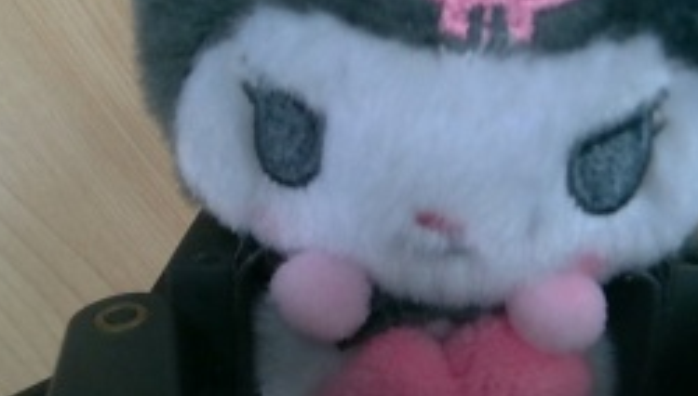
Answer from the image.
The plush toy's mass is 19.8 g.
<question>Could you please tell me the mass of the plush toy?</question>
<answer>The plush toy has a mass of 19.8 g.</answer>
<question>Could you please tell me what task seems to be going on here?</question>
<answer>Gripping or picking up a toy</answer>
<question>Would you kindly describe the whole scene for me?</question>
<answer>A close-up view shows a plush character with a white face, dark eyes and a dark grey hood bearing a pink emblem. It has pink pom-poms beneath its face and a pink plush piece in front of its body. Black gripper parts surround it at the lower edges, and a light wood-grain surface is visible on the left.</answer>
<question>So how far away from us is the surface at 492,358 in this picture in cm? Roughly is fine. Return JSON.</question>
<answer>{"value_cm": 7}</answer>
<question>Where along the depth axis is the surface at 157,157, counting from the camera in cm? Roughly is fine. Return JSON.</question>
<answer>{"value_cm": 26}</answer>
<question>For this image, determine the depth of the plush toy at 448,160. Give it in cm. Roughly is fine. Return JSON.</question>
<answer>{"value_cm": 6}</answer>
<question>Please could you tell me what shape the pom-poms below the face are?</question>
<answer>Round, like small balls</answer>
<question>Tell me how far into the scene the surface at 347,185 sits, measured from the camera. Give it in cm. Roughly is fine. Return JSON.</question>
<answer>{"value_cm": 7}</answer>
